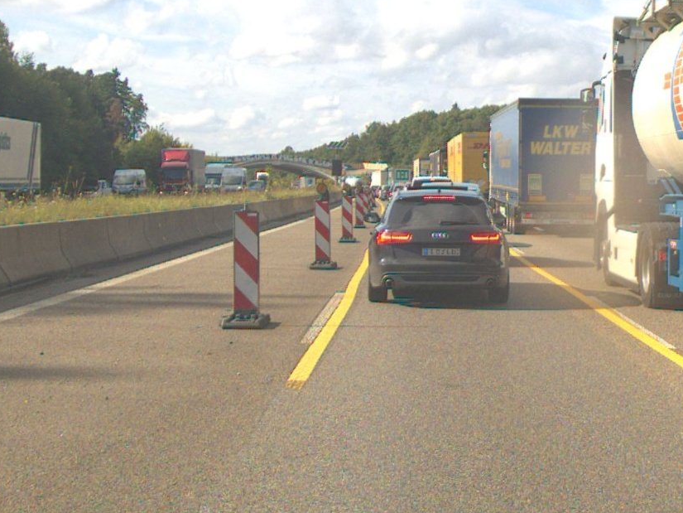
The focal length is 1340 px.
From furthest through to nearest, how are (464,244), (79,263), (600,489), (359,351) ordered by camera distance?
(79,263)
(464,244)
(359,351)
(600,489)

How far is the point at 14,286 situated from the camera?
19.5 metres

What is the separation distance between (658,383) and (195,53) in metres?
6.69

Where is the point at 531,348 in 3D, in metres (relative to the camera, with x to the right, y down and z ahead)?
(1.77, 0.82, 12.44)

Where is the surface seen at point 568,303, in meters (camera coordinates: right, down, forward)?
(2.97, 0.59, 17.40)

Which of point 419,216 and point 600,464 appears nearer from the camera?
point 600,464

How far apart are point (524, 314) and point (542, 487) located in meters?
9.22

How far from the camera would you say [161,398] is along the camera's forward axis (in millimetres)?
9789

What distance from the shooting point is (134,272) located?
23.5 metres

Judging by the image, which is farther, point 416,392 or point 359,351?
point 359,351

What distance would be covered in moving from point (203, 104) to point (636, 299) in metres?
6.76

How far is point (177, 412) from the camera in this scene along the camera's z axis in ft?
30.0

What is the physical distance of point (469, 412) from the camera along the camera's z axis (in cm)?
907

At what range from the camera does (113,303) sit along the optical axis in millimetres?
17276

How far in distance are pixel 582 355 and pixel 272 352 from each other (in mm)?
2814

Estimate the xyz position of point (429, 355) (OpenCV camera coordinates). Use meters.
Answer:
(0.80, 0.85, 12.14)

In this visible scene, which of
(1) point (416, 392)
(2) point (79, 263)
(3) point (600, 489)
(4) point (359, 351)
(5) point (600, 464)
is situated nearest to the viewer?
(3) point (600, 489)

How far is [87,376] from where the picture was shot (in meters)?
10.8

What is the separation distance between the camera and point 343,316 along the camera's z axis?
51.5 ft

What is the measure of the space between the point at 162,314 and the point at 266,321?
1.78 m

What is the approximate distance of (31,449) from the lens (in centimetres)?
790

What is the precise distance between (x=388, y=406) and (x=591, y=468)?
224 centimetres

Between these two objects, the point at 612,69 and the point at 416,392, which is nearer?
the point at 416,392
